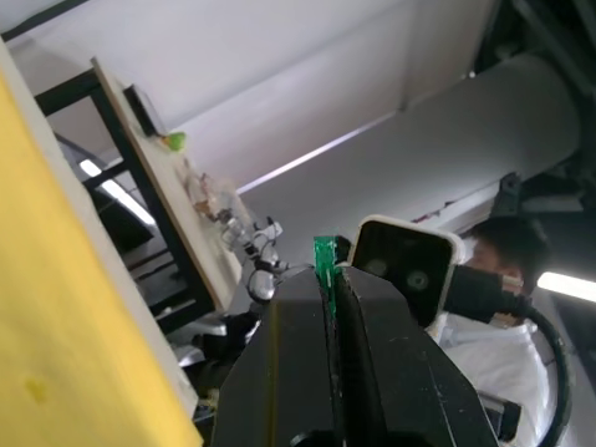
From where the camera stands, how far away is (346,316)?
82mm

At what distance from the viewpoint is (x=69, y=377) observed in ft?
1.14

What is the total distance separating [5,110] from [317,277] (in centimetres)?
57.1

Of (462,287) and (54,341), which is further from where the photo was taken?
(54,341)

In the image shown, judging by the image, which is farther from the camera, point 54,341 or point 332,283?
point 54,341

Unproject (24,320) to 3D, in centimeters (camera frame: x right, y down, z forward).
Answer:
(-19.1, 6.8, 33.1)

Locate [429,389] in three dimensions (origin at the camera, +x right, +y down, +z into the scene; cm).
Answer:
(1.7, 2.1, 6.3)

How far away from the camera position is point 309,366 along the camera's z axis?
6.5 cm

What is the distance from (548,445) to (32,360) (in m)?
0.30

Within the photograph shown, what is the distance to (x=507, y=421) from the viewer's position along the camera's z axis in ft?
0.74

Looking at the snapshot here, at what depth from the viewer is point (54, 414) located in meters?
0.30

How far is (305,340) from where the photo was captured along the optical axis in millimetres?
69

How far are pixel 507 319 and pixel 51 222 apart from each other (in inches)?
17.29

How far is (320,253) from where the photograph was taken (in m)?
0.10

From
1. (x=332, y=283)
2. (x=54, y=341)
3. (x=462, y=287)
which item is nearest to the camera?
(x=332, y=283)

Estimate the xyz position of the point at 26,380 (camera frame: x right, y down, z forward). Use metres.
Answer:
(-0.170, 0.098, 0.295)

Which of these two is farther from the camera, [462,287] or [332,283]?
[462,287]

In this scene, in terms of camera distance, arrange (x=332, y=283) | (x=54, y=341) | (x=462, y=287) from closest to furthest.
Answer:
(x=332, y=283)
(x=462, y=287)
(x=54, y=341)

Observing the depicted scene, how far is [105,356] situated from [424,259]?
33.2 centimetres

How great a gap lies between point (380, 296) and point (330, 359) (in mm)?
17

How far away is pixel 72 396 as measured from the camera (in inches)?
13.28

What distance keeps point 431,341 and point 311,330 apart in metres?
0.02

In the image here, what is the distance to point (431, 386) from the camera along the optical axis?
63mm
